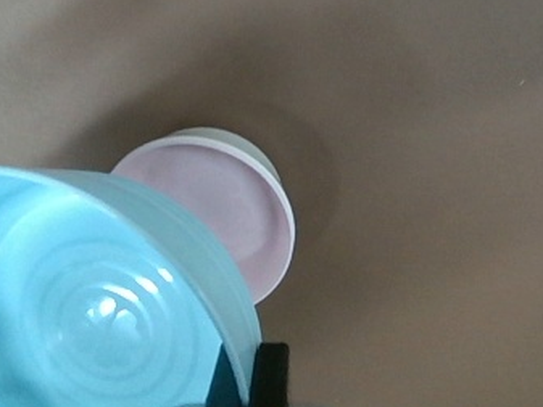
Prompt: how far away is the point at 534,24 from the point at 120,32
Answer in cm.
Response: 23.8 centimetres

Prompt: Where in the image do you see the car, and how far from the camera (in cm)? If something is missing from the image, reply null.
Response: null

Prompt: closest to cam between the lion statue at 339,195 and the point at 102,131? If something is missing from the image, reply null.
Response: null

Prompt: Measure how far the point at 47,29 and the blue bowl at 107,309 are from each other. Answer in cm. If something is missing from the image, reply null.
Response: 23.8 centimetres

